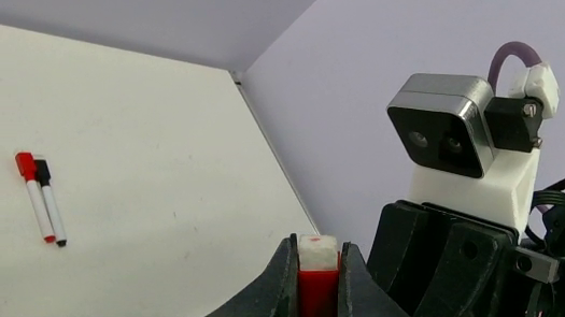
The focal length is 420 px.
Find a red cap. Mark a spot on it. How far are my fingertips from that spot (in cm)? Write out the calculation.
Where the fingertips would meet: pixel (326, 250), depth ~ 14.9 cm
Red cap: pixel (25, 159), depth ~ 45.7 cm
Forward = object depth - fingertip depth = 45.7 - 14.9 = 30.8 cm
Right of the fingertips ~ -34.3 cm
Down from the fingertips ~ -6.3 cm
Total distance = sqrt(forward**2 + right**2 + down**2) = sqrt(30.8**2 + (-34.3)**2 + (-6.3)**2) = 46.5 cm
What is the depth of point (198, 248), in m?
0.59
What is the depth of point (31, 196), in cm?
45.1
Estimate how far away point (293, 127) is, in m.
0.90
